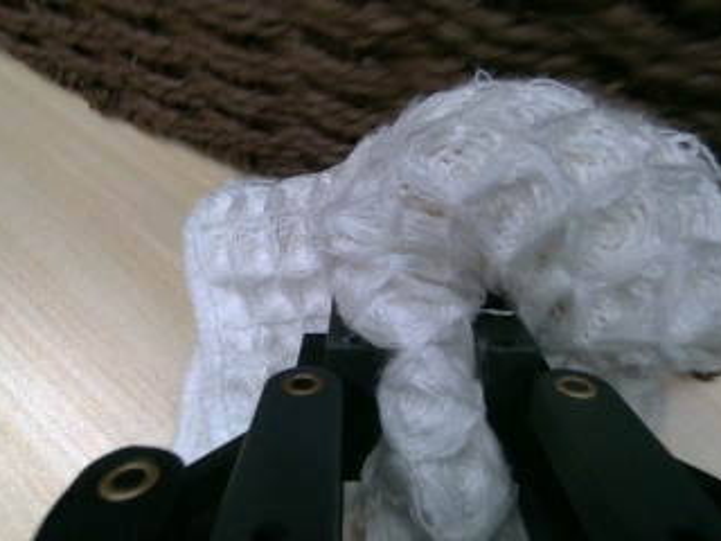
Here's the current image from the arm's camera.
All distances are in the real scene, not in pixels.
> How far do you reckon the point at [458, 463] is from the point at [451, 262]?
Looks like 3.1 cm.
> Say the depth of the point at [526, 197].
That's 7.5 cm.
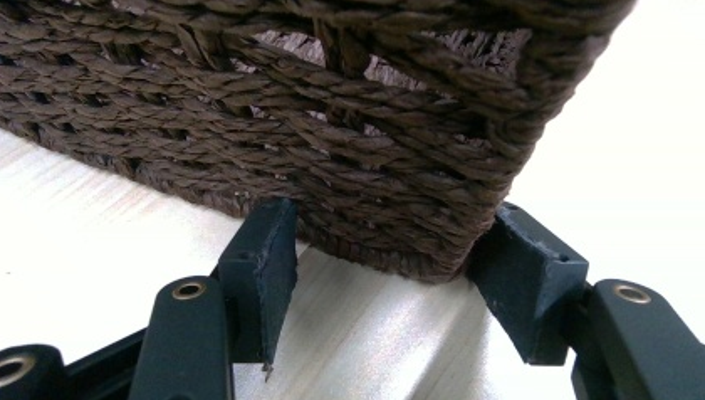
> How far do you reckon the point at [346, 336] is from the point at [163, 263]?
Looks like 6.1 cm.
> Say the depth of the point at [346, 336].
That's 10.1 cm.
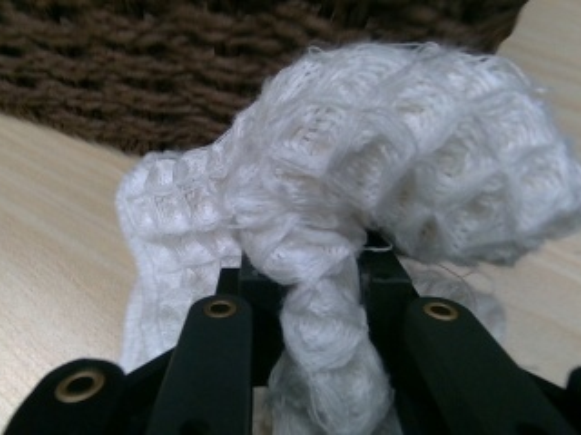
> How far do you reckon the point at [97, 207] is from the point at [117, 176]?
Looks like 1.3 cm.
> Say the depth of the point at [117, 176].
That's 13.9 cm.
